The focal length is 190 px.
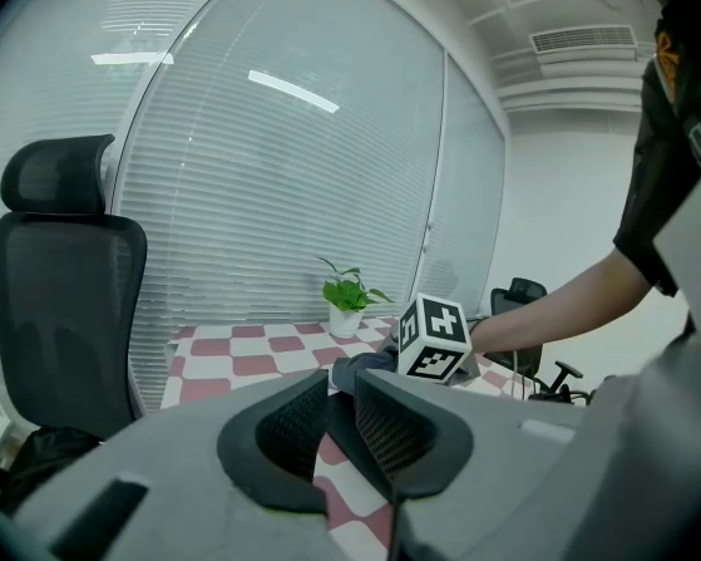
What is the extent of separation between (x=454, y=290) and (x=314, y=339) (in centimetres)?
103.0

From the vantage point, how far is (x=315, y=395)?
9.2cm

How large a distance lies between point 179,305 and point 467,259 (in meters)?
1.484

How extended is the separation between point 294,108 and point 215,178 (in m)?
0.310

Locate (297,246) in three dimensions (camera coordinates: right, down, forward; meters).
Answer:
(-0.157, -0.102, 0.549)

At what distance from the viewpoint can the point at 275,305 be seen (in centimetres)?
55.2

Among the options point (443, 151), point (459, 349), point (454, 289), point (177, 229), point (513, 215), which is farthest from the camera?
point (513, 215)

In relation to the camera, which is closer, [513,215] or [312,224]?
[312,224]

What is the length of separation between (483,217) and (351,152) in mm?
1183

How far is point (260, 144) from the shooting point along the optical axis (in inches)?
16.37

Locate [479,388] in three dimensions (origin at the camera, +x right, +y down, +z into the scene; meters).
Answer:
(0.317, 0.264, 0.378)

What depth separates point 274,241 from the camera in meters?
0.507

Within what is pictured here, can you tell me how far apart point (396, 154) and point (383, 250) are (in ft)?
1.285

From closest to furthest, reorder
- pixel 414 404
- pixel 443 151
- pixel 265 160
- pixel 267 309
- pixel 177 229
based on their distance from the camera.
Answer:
pixel 414 404
pixel 177 229
pixel 265 160
pixel 267 309
pixel 443 151

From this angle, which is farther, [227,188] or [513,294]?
[513,294]

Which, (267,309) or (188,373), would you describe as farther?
(267,309)

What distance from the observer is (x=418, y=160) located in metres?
0.731

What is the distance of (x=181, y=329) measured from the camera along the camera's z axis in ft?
1.196

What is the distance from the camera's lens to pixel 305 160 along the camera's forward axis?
49.3 centimetres

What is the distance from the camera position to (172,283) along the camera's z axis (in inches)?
14.93

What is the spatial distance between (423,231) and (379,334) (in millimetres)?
531

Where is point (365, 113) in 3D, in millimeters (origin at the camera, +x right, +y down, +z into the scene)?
(58, -598, 548)

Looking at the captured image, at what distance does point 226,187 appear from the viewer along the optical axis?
0.402 m
